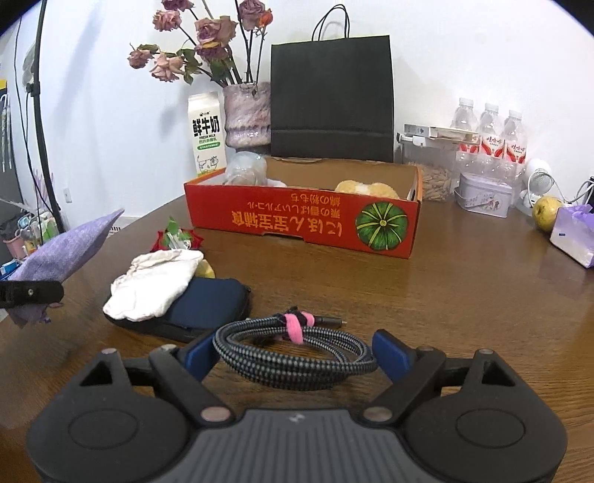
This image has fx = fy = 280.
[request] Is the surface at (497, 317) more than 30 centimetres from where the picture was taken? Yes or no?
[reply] no
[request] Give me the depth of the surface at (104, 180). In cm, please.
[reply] 93.2 centimetres
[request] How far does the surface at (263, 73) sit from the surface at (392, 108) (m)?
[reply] 0.346 metres
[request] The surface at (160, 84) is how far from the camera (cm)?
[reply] 64.6 centimetres
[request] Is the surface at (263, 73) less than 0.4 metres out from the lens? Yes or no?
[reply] no
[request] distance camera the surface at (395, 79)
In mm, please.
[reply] 475 millimetres
